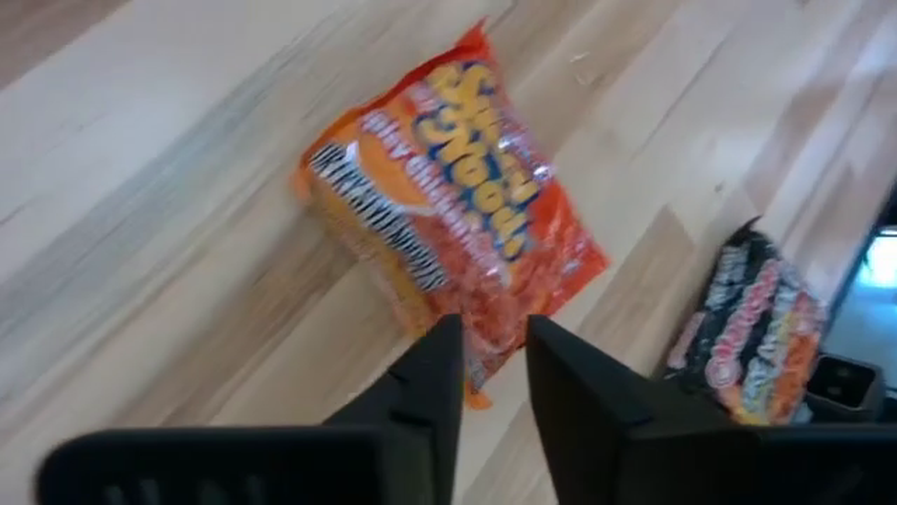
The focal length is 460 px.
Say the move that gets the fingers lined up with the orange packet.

15 mm left and 10 mm up

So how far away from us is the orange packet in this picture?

185 mm

